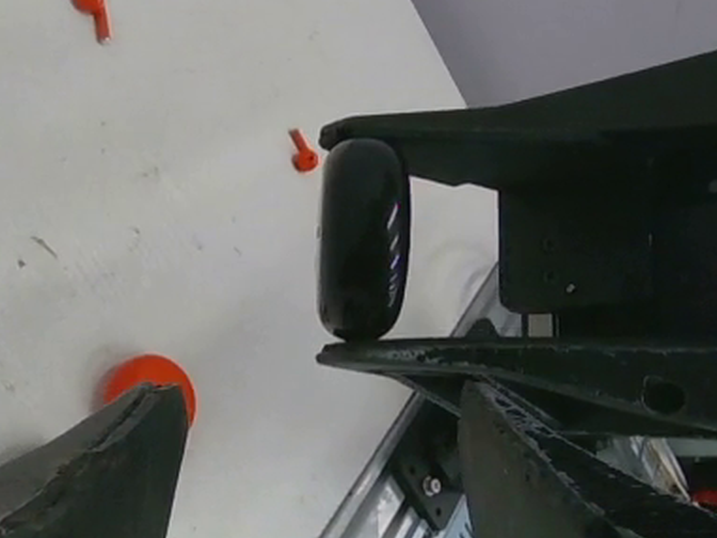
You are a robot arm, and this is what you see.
Is it the case that the surface at (687, 397) lies farther from the camera than the surface at (187, 328)? True or false?
False.
Tell me how far into the scene the surface at (414, 493) sits, measured from the camera. Report lengths in cm.
Around 51.9 cm.
Calculate the distance from the surface at (127, 469) to the surface at (187, 328). Report lengths in cm.
Best guess: 31.4 cm.
